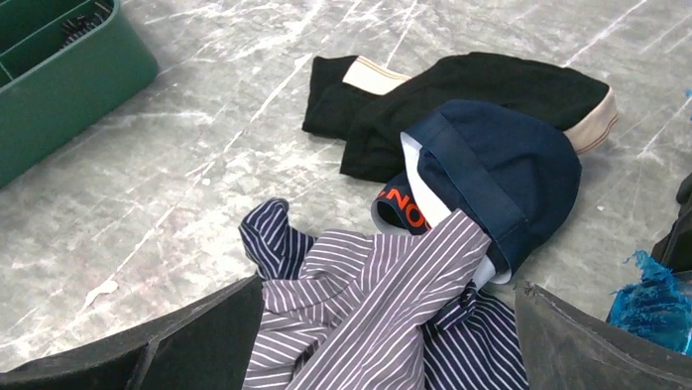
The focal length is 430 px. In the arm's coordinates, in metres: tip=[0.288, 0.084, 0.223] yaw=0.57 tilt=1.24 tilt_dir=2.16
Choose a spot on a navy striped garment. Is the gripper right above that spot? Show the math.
Navy striped garment: at (476, 381)
Going straight down, the gripper lands at: (404, 344)
Offset right in the image ≈ 0.050 m
Offset up in the image ≈ -0.022 m
Image right, in the arm's axes = (cos(yaw), sin(yaw)) = (cos(0.57), sin(0.57)) = (0.842, 0.540)
Image up, in the arm's axes = (-sin(yaw), cos(yaw)) = (-0.540, 0.842)
Move = offset right × image right + offset up × image up = 0.050 × (0.842, 0.540) + (-0.022) × (-0.540, 0.842) = (0.054, 0.008) m
Target = tip + move = (0.288, 0.084) + (0.054, 0.008) = (0.342, 0.092) m
Length of the move = √(0.054² + 0.008²) = 0.055 m
Lined up (within 0.02 m)? 0.055 ≥ 0.02, so no
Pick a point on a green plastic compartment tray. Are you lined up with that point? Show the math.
Green plastic compartment tray: at (48, 86)
Going straight down, the gripper lands at: (404, 344)
Offset right in the image ≈ -0.317 m
Offset up in the image ≈ 0.224 m
Image right, in the arm's axes = (cos(yaw), sin(yaw)) = (cos(0.57), sin(0.57)) = (0.842, 0.540)
Image up, in the arm's axes = (-sin(yaw), cos(yaw)) = (-0.540, 0.842)
Move = offset right × image right + offset up × image up = -0.317 × (0.842, 0.540) + 0.224 × (-0.540, 0.842) = (-0.388, 0.017) m
Target = tip + move = (0.288, 0.084) + (-0.388, 0.017) = (-0.100, 0.101) m
Length of the move = √((-0.388)² + 0.017²) = 0.388 m
Lined up (within 0.02 m)? 0.388 ≥ 0.02, so no
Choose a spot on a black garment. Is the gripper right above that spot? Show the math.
Black garment: at (549, 91)
Going straight down, the gripper lands at: (404, 344)
Offset right in the image ≈ 0.118 m
Offset up in the image ≈ 0.200 m
Image right, in the arm's axes = (cos(yaw), sin(yaw)) = (cos(0.57), sin(0.57)) = (0.842, 0.540)
Image up, in the arm's axes = (-sin(yaw), cos(yaw)) = (-0.540, 0.842)
Move = offset right × image right + offset up × image up = 0.118 × (0.842, 0.540) + 0.200 × (-0.540, 0.842) = (-0.009, 0.232) m
Target = tip + move = (0.288, 0.084) + (-0.009, 0.232) = (0.279, 0.316) m
Length of the move = √((-0.009)² + 0.232²) = 0.232 m
Lined up (within 0.02 m)? 0.232 ≥ 0.02, so no
